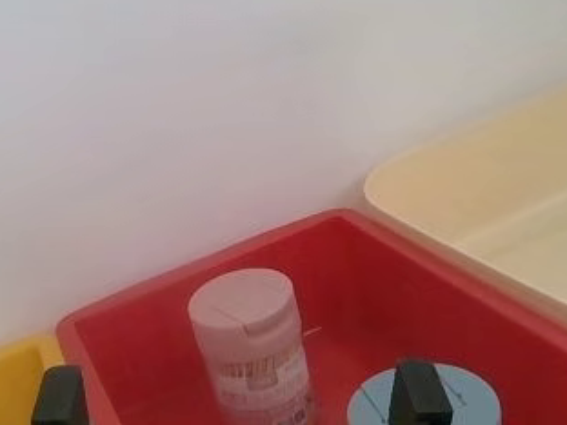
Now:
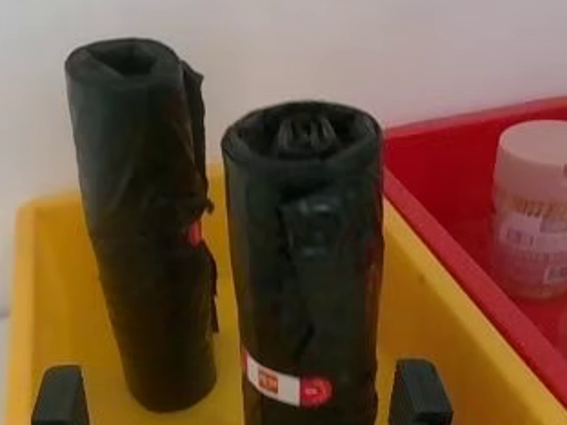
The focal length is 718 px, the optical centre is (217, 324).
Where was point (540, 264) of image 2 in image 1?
[264, 419]
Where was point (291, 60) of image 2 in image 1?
out of view
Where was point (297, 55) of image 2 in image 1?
out of view
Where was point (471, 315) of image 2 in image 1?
out of view
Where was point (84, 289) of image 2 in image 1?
out of view
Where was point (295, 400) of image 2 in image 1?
out of view
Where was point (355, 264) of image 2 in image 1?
out of view
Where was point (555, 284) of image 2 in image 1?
out of view
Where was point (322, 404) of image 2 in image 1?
out of view
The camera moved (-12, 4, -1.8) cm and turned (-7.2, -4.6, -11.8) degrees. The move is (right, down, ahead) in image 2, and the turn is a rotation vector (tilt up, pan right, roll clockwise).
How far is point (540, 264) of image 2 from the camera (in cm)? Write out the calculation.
Same point in image 1: (264, 419)
Lens distortion: small
Without the rotation = (264, 419) rotated by (7.2, 4.6, 11.8) degrees = (310, 343)
Disparity in x = 310 - 540 = -230 px
Pixels from centre = 310 - 217 = 93 px
Depth = (focal length * move right - pixels from centre * move ahead) / disparity = (718 * (-12) - 93 * (-1.8)) / (-230) = (-8616 - (-167.4)) / (-230) = -8448.6 / (-230) = 36.7 cm
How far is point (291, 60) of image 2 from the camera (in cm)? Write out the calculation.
Same point in image 1: out of view, so can't triangulate
Estimated depth ≈ 38.1 cm
